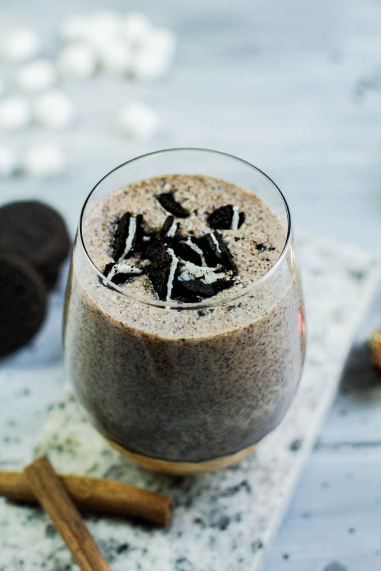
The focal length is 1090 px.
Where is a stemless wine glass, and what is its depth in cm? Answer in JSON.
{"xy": [185, 347], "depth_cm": 36.3}
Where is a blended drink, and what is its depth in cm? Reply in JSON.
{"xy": [183, 320], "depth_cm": 36.1}
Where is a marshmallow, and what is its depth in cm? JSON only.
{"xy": [44, 161], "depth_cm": 64.8}
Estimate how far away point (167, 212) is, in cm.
40.3
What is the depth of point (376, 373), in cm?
51.0
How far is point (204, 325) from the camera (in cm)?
36.1
